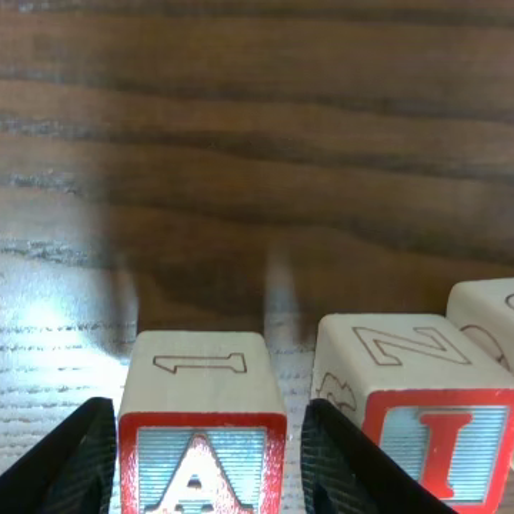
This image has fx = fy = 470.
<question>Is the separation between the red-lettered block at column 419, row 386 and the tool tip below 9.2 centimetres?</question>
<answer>Yes</answer>
